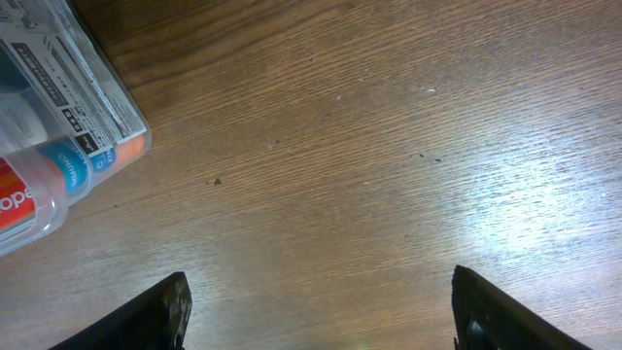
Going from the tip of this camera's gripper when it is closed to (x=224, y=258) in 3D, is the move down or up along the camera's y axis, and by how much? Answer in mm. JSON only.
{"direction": "down", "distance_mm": 33}

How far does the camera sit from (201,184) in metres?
0.230

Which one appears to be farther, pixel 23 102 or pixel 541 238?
pixel 541 238

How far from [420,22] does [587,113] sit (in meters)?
0.115

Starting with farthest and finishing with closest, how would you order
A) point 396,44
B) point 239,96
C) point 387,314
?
point 387,314 → point 239,96 → point 396,44

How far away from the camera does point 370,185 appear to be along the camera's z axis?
0.713 feet

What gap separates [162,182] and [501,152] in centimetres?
23.4

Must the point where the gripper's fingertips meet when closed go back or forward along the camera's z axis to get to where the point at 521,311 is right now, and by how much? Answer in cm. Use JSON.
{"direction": "back", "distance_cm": 2.9}

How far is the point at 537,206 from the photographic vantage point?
0.694 feet

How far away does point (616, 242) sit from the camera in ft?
0.708

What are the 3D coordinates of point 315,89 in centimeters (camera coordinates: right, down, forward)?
(0.4, -5.2, 19.7)

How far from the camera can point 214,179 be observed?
0.227 metres

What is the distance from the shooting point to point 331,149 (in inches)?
8.28

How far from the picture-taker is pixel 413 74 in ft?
0.616

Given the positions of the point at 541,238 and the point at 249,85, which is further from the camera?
the point at 541,238

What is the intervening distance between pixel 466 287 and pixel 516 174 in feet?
0.524

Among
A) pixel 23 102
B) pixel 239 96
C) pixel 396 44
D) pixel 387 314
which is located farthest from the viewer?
pixel 387 314

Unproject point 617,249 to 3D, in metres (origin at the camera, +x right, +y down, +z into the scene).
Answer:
(0.215, 0.052, 0.217)

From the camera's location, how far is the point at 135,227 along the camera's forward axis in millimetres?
251

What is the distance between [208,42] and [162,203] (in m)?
0.124

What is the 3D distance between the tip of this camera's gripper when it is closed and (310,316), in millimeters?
194

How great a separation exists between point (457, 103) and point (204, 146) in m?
0.167

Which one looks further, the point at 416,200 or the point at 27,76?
the point at 416,200

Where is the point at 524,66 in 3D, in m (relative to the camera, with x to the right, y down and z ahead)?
(0.125, -0.062, 0.180)

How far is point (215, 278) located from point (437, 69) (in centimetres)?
22.8

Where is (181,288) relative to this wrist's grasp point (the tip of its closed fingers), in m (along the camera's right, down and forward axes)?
(-0.034, -0.004, -0.011)

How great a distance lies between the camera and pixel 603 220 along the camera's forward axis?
0.691ft
